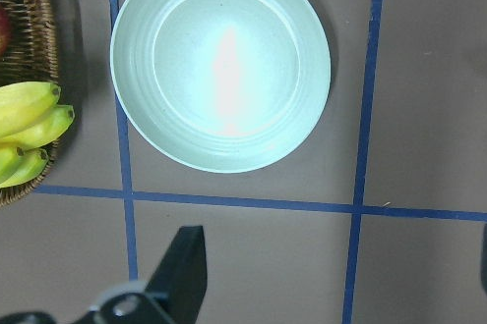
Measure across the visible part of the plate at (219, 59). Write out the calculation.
Real span ≈ 19.8 cm
Edge pixels: (110, 62), (330, 62)
Span in the image = 330 - 110 = 220 px
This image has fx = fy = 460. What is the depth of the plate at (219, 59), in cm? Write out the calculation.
Distance = focal length · real span / span in the image = 460 · 19.8 / 220 = 41.4 cm
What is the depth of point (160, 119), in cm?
44.2
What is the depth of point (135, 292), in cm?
10.6
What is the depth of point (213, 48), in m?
0.427
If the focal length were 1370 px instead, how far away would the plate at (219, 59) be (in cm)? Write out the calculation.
Distance = focal length · real span / span in the image = 1370 · 19.8 / 220 = 123.3 cm
